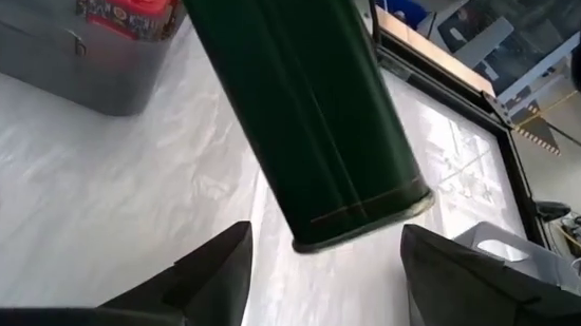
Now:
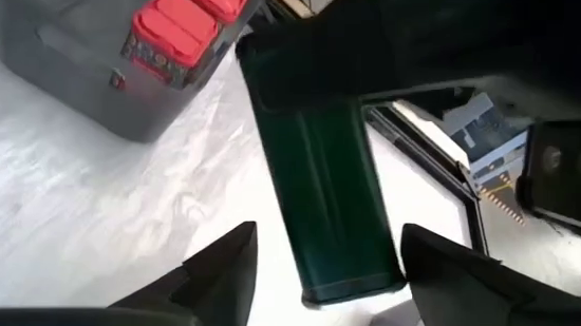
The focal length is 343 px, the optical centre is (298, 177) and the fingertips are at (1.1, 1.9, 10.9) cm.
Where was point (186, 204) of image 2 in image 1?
[199, 182]
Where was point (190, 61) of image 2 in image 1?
[154, 8]
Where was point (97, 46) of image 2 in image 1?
[46, 8]
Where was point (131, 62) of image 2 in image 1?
[88, 22]
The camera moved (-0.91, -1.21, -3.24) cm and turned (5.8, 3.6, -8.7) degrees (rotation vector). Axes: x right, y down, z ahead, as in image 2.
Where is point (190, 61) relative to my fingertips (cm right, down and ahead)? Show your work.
Same point in image 1: (154, 8)
Lens distortion: small
With the camera's turn undone = (154, 8) rotated by (-5.8, -3.6, 8.7) degrees = (160, 25)
Parallax in y = 25 - 61 = -36 px
Pixels from centre = 25 - 177 = -152 px
Depth = (focal length × move down - pixels from centre × move ahead) / parallax = (343 × (-1.21) - (-152) × (-3.24)) / (-36) = (-415.03 - 492.48) / (-36) = -907.51 / (-36) = 25.2 cm
Right of the camera = (x - centre x) × depth / focal length = (190 - 298) × 25.2 / 343 = -7.9 cm
Down from the camera = (y - centre y) × depth / focal length = (61 - 177) × 25.2 / 343 = -8.5 cm
From the fingertips = (right, down, depth) - fingertips = (-7.9, -8.5, 25.2) - (1.1, 1.9, 10.9) = (-9.0, -10.4, 14.3) cm
Between the fingers? no
